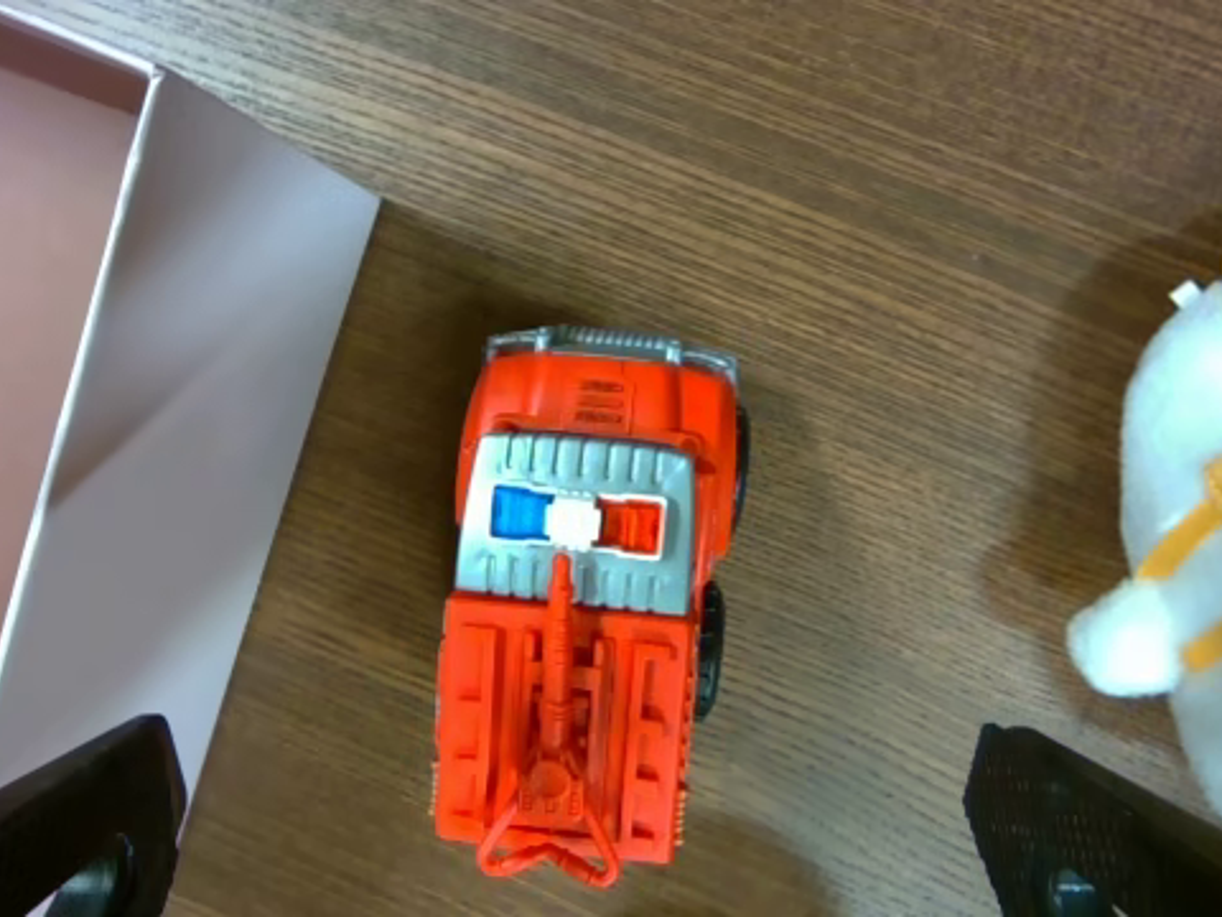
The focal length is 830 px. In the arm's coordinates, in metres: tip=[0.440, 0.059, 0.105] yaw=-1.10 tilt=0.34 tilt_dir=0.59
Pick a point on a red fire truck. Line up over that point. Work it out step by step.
Red fire truck: pixel (581, 612)
Where the gripper would land: (608, 630)
Gap right in the image ≈ -0.004 m
Gap up in the image ≈ 0.003 m
Image right, in the arm's axes = (cos(yaw), sin(yaw)) = (cos(-1.10), sin(-1.10)) = (0.454, -0.891)
Image up, in the arm's axes = (-sin(yaw), cos(yaw)) = (0.891, 0.454)
Move = gap right * image right + gap up * image up = -0.004 * (0.454, -0.891) + 0.003 * (0.891, 0.454) = (0.001, 0.005) m
Target = tip + move = (0.440, 0.059) + (0.001, 0.005) = (0.441, 0.064) m
Length of the move = sqrt(0.001^2 + 0.005^2) = 0.005 m
Lined up already (within 0.02 m)? 0.005 < 0.02, so yes
